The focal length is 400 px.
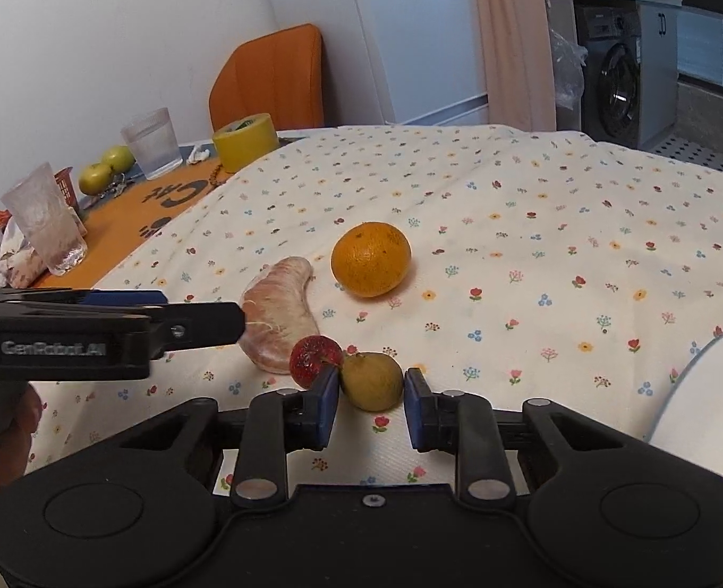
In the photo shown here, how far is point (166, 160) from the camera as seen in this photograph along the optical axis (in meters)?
0.566

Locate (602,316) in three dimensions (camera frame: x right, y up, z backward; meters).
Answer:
(0.120, -0.012, -0.172)

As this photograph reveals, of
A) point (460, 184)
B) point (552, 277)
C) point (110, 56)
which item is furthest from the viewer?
point (110, 56)

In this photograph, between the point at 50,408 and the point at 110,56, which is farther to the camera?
the point at 110,56

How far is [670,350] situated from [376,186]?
0.843 feet

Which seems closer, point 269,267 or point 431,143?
point 269,267

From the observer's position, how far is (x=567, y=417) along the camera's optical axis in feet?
0.260

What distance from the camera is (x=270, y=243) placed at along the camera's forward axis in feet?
0.968

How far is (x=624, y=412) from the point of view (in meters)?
0.132

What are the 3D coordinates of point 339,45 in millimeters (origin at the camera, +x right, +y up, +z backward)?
(-62, 631, -871)

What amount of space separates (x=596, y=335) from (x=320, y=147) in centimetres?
36.8

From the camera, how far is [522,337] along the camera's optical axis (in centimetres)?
17.9

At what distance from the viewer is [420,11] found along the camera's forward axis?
77.2 cm

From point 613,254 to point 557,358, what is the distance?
0.087m

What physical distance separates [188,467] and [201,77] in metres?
1.318

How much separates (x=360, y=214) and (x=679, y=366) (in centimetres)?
23.7

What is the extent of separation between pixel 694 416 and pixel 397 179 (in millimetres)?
289

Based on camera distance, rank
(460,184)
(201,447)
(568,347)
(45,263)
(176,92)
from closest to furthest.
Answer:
(201,447) < (568,347) < (460,184) < (45,263) < (176,92)

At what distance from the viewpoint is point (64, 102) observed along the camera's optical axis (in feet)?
2.737

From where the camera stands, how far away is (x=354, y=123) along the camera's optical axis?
3.304 ft

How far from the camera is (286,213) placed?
332mm

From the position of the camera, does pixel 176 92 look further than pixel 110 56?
Yes

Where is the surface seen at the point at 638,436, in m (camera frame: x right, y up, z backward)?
(0.109, -0.058, -0.122)
